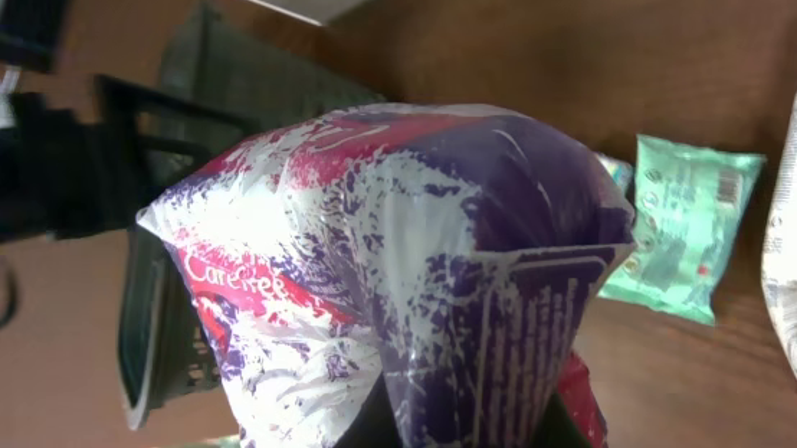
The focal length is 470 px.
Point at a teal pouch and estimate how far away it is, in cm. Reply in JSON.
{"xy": [695, 182], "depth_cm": 30.7}
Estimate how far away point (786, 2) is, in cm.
31.8
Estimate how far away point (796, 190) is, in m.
0.259
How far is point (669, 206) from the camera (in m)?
0.313
